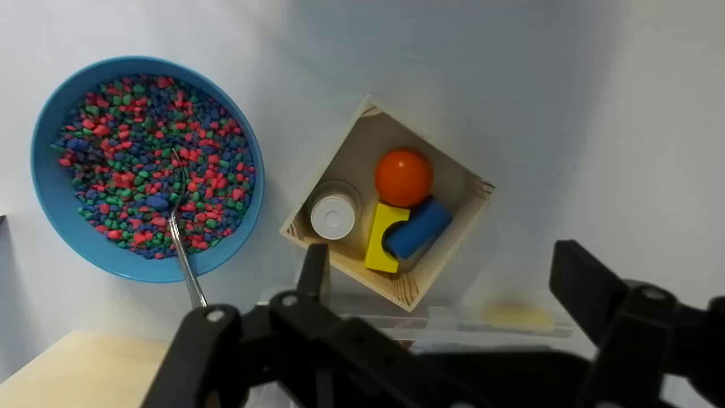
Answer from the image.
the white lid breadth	0.04 metres
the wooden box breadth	0.14 metres
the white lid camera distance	0.36 metres
